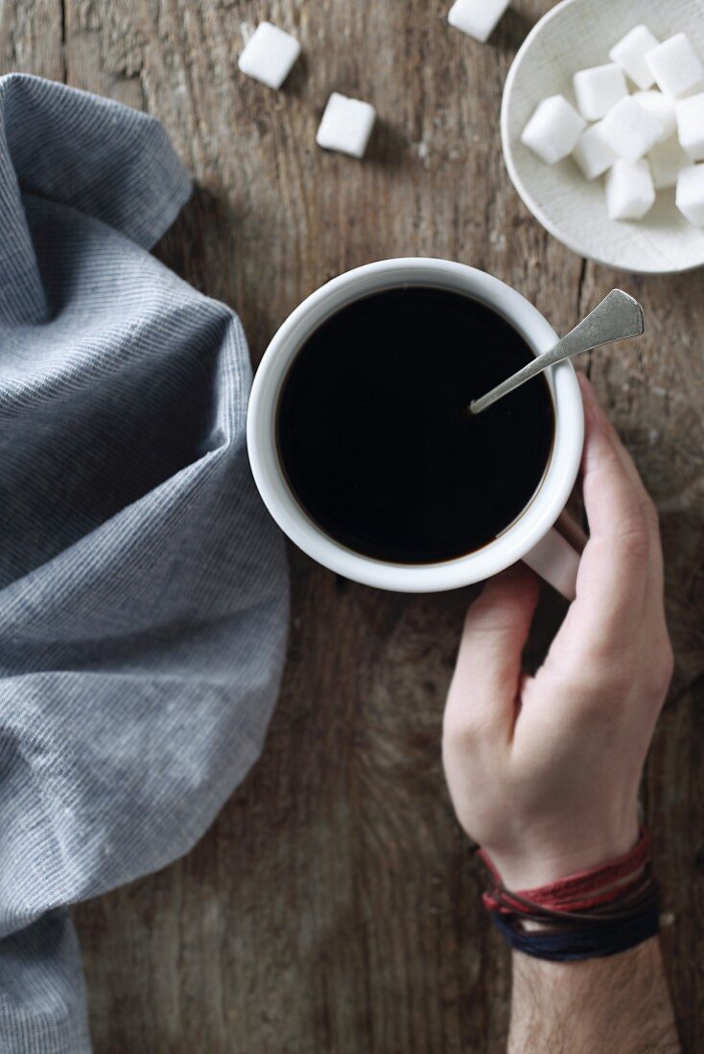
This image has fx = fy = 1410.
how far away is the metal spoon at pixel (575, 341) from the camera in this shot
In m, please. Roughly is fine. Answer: approximately 0.43 metres
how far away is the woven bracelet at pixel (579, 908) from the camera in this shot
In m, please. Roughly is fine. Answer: approximately 0.49 metres
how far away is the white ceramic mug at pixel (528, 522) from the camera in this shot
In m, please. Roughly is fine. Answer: approximately 0.44 metres
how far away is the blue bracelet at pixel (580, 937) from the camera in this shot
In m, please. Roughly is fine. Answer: approximately 0.49 metres
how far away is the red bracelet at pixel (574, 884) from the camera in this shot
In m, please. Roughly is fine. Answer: approximately 0.49 metres
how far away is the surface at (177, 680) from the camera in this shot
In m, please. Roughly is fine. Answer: approximately 0.49 metres
